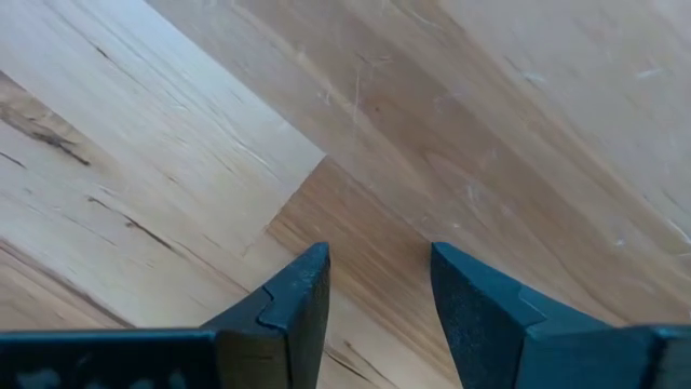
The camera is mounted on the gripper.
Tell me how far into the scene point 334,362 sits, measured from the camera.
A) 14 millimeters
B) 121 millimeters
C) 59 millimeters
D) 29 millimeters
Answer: B)
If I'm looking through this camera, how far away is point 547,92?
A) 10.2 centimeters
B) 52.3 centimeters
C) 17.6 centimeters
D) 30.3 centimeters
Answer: A)
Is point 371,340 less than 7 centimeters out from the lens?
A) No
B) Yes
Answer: A)
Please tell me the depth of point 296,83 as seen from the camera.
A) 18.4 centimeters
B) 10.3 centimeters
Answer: B)
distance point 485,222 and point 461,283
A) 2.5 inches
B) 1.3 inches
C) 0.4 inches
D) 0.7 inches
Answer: B)
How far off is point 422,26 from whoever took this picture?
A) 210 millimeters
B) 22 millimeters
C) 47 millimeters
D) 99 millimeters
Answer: D)
